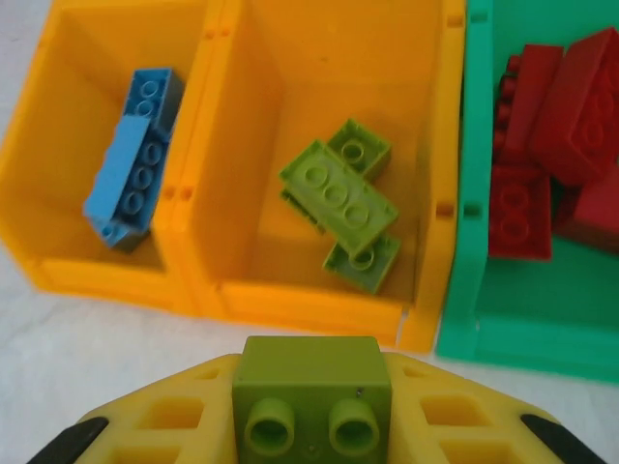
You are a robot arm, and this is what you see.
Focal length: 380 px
How much distance separates the camera from point (76,64)? -> 0.238 m
dist point (76,64) to the lime green brick at pixel (311,382)? -> 0.261 m
How far is point (44,246) to the green bin at pixel (474,243)? -> 0.237 m
depth check: point (335,178) vs the green bin at pixel (474,243), which is farther -> point (335,178)
Is the lime green brick at pixel (311,382) more remote from the camera than point (221,208)? -> no
Need the closer of point (403,373) and point (32,245) to the camera. -> point (403,373)
depth of point (44,246) -> 0.228 m
Please tell me the depth of point (127,237) as seen from the camera. -> 0.244 m
